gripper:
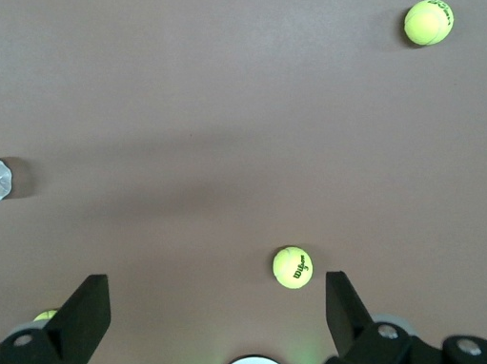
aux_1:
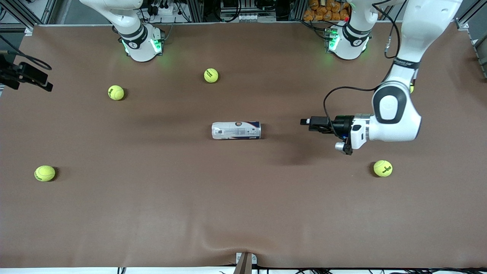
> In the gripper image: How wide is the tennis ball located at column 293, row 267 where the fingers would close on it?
Around 6.9 cm across.
